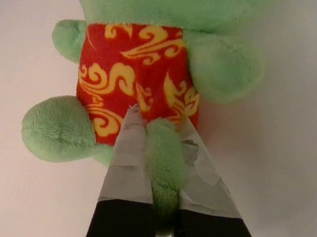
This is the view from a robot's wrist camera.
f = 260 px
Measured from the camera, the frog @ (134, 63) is 5.3 inches away.
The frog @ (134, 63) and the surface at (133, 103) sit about 0.8 inches from each other.
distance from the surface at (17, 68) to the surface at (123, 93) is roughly 7.4 inches
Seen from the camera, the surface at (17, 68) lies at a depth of 10.4 inches.
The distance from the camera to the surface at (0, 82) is 11.0 inches.
